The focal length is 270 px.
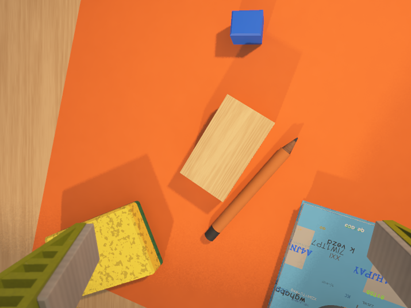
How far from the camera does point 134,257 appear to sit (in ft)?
0.89

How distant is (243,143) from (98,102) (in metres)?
0.17

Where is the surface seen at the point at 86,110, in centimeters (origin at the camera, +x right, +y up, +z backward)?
(-13.3, 4.8, -30.2)

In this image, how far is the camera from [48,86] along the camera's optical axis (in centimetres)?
31.1

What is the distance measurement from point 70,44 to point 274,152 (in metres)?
0.25

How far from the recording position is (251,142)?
23.5cm

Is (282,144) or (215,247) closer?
(282,144)

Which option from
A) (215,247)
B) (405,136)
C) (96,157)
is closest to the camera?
(405,136)

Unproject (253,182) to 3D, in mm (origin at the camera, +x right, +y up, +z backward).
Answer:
(45, -26, -253)

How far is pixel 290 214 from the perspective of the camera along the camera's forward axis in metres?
0.26

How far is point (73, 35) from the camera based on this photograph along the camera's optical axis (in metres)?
0.30

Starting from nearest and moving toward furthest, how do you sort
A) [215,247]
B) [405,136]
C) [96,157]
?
[405,136]
[215,247]
[96,157]

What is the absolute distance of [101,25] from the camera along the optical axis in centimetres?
29.0

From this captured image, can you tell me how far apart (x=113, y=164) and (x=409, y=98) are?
0.941 ft

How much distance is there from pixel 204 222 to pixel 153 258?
0.06m

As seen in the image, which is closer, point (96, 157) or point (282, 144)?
point (282, 144)

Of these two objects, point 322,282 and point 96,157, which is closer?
point 322,282

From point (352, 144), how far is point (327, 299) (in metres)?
0.14

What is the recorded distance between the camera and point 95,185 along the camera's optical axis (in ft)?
1.00

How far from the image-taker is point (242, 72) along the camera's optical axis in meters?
0.26

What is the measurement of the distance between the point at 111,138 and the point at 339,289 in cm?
26.5

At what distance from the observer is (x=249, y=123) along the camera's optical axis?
234 mm

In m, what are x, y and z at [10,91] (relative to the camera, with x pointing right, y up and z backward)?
(-0.231, 0.074, -0.324)
